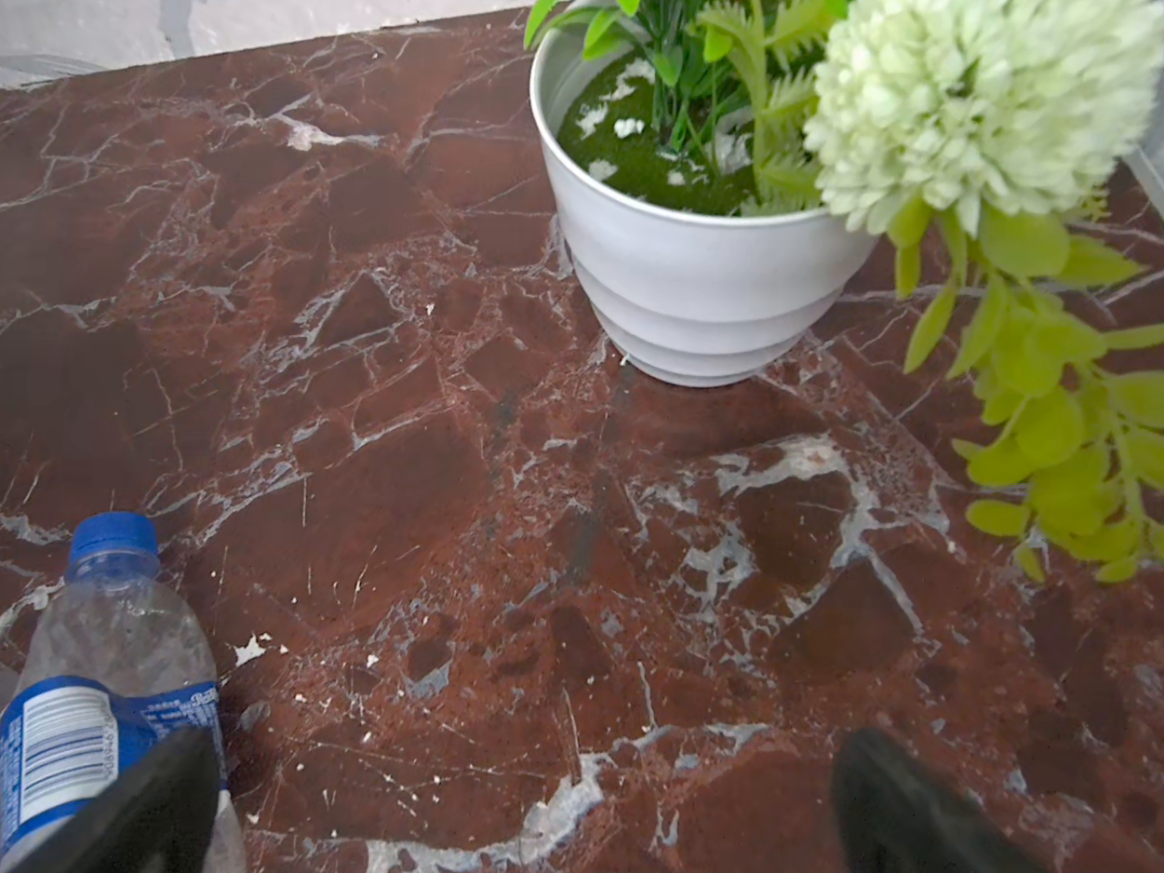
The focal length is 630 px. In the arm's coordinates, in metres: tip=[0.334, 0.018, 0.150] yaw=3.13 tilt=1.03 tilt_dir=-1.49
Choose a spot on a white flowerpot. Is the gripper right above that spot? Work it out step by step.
White flowerpot: pixel (703, 292)
Going straight down, the gripper lands at: (576, 789)
Gap right in the image ≈ 0.053 m
Gap up in the image ≈ 0.123 m
Image right, in the arm's axes = (cos(yaw), sin(yaw)) = (cos(3.13), sin(3.13)) = (-1.000, 0.012)
Image up, in the arm's axes = (-sin(yaw), cos(yaw)) = (-0.012, -1.000)
Move = gap right × image right + gap up × image up = 0.053 × (-1.000, 0.012) + 0.123 × (-0.012, -1.000) = (-0.054, -0.122) m
Goal = tip + move = (0.334, 0.018) + (-0.054, -0.122) = (0.280, -0.104) m
Length of the move = √((-0.054)² + (-0.122)²) = 0.133 m
Lined up (within 0.02 m)? 0.133 ≥ 0.02, so no
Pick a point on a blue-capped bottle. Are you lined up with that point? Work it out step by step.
Blue-capped bottle: pixel (121, 673)
Going straight down, the gripper lands at: (576, 789)
Gap right in the image ≈ -0.153 m
Gap up in the image ≈ 0.033 m
Image right, in the arm's axes = (cos(yaw), sin(yaw)) = (cos(3.13), sin(3.13)) = (-1.000, 0.012)
Image up, in the arm's axes = (-sin(yaw), cos(yaw)) = (-0.012, -1.000)
Move = gap right × image right + gap up × image up = -0.153 × (-1.000, 0.012) + 0.033 × (-0.012, -1.000) = (0.153, -0.035) m
Goal = tip + move = (0.334, 0.018) + (0.153, -0.035) = (0.487, -0.017) m
Length of the move = √(0.153² + (-0.035)²) = 0.157 m
Lined up (within 0.02 m)? 0.157 ≥ 0.02, so no
